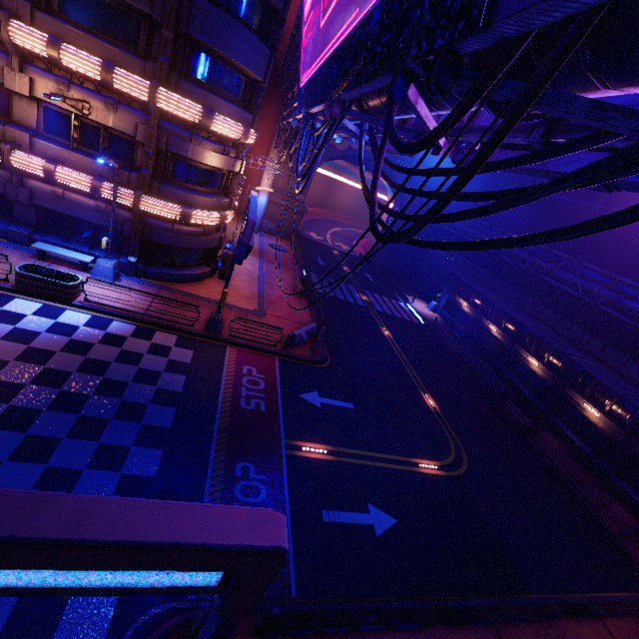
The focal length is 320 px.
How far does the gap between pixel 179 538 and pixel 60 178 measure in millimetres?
18486

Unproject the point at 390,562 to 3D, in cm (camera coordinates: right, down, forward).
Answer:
(225, 766, 1007)

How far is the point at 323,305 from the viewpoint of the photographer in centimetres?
2608

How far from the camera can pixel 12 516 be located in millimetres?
1683

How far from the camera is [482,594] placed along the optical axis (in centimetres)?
1036

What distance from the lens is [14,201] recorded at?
1580 cm

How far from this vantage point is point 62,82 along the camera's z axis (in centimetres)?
1353

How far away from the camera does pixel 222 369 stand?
14.6 m

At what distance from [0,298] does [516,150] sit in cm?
1816

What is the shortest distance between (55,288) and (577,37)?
1760 centimetres

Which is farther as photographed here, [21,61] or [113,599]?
[21,61]

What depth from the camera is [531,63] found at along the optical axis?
3.04 m

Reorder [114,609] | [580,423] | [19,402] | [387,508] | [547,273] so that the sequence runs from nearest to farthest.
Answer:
[114,609]
[19,402]
[387,508]
[580,423]
[547,273]

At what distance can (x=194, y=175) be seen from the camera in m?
17.1

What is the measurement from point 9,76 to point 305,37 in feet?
40.5

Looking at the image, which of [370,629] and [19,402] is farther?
[19,402]

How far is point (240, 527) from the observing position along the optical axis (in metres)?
2.07

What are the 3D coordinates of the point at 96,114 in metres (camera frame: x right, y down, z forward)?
(-10.00, -9.20, 14.32)

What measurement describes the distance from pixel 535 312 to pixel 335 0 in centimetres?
2616

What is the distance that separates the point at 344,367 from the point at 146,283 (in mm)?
12307

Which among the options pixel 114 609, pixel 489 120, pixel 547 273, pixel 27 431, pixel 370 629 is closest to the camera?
pixel 489 120

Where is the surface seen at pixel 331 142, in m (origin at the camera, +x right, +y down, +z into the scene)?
(1.39, -19.80, 35.69)

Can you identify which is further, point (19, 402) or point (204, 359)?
point (204, 359)
